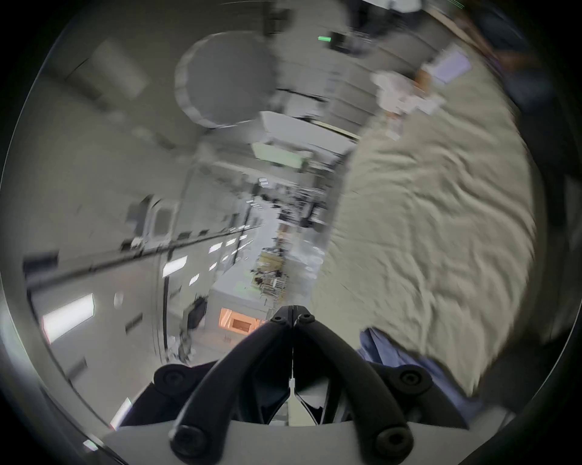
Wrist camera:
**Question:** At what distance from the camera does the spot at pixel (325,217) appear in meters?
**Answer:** It's roughly 3.49 m from the lens.

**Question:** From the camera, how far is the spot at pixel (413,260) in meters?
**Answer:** 0.38 m or so.

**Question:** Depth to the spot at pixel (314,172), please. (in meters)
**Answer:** 5.00 m or so.

